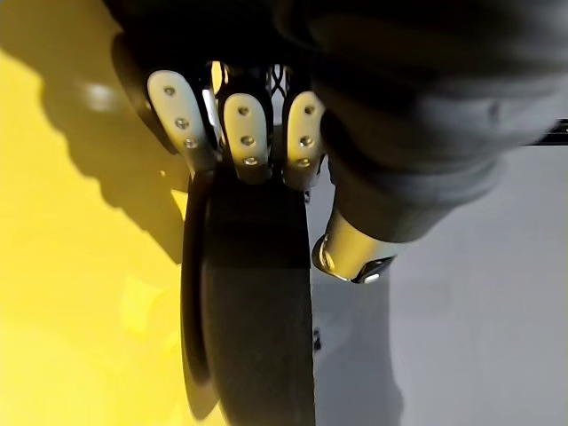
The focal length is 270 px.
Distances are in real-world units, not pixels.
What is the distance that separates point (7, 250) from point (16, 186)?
0.65 inches

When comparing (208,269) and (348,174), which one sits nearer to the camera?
(348,174)

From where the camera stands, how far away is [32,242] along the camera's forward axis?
2.82 inches

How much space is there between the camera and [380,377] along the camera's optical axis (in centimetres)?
61.6

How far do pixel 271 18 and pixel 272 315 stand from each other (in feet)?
0.302

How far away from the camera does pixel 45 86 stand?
0.076 metres

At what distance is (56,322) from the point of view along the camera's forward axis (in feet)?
0.258

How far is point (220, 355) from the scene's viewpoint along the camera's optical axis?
9.8 cm

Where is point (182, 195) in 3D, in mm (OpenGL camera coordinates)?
(-51, 12, -125)

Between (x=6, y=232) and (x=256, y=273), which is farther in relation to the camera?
(x=256, y=273)

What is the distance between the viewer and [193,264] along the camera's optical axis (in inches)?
3.98

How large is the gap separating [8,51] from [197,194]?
0.063m

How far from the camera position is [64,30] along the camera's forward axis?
0.073m

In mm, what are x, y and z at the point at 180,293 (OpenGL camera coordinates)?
(-43, -28, -104)

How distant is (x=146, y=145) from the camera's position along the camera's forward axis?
11.4cm

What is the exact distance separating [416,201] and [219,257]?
0.230ft

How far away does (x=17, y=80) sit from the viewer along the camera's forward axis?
7.0cm

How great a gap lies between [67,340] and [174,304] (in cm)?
3.3

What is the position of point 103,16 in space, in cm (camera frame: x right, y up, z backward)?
(-5.5, 6.0, -7.8)

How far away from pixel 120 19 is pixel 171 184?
0.230 feet
